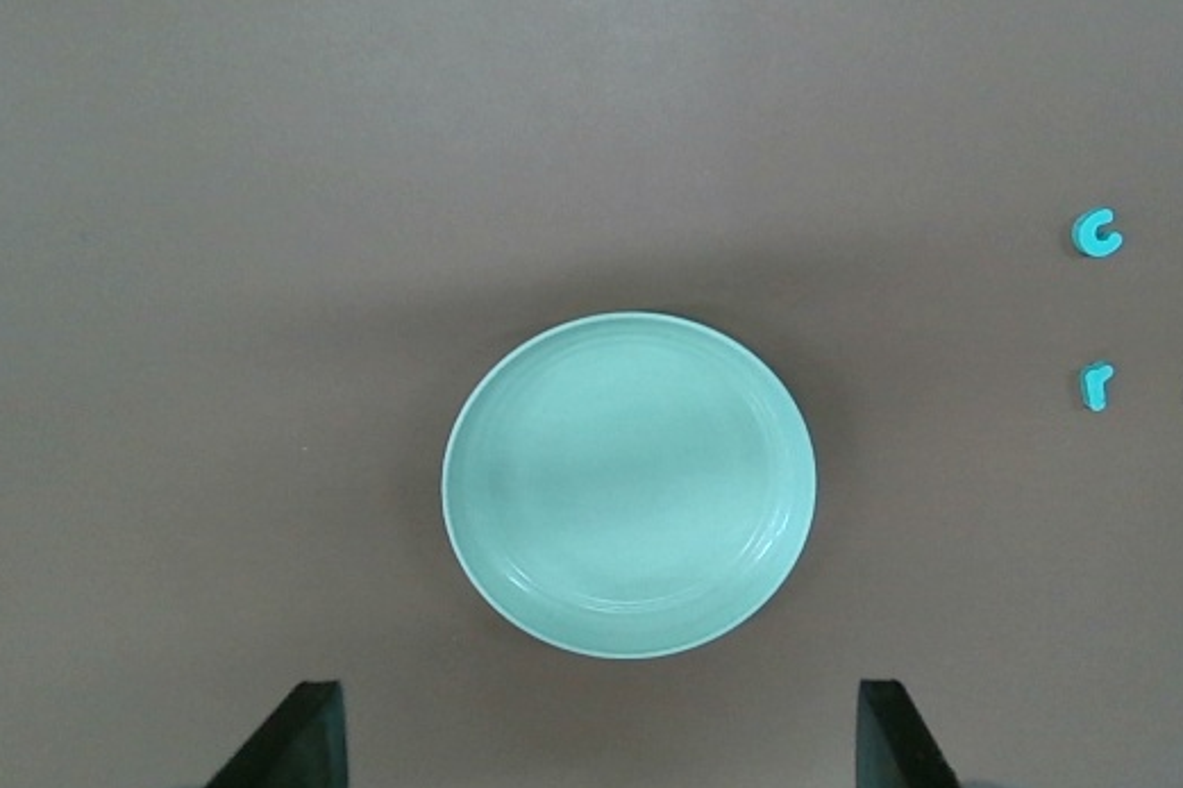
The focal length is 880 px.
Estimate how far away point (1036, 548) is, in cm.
51.7
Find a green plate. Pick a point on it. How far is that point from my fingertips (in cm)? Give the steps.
Where the fingertips would meet: at (603, 701), depth ≈ 16.4 cm
Green plate: at (630, 489), depth ≈ 48.5 cm
Forward = object depth − fingertip depth = 48.5 − 16.4 = 32.1 cm
Right of the fingertips ≈ -0.5 cm
Down from the fingertips ≈ 0.4 cm
Straight-line distance = √(forward² + right² + down²) = √(32.1² + (-0.5)² + 0.4²) = 32.1 cm
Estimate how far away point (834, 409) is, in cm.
48.6
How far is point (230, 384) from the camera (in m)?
0.459
